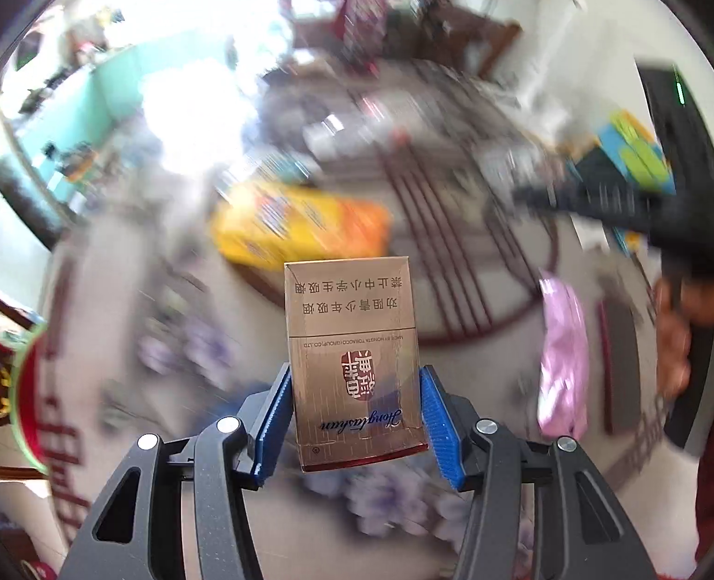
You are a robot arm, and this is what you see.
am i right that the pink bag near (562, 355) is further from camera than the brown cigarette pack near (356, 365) yes
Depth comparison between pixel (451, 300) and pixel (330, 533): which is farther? pixel (451, 300)
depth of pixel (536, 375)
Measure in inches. 8.3 inches
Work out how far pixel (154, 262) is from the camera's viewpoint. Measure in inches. 8.7 inches
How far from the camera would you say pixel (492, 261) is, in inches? 10.2 inches
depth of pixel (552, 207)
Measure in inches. 12.7 inches
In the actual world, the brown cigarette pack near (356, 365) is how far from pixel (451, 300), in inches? 5.9 inches
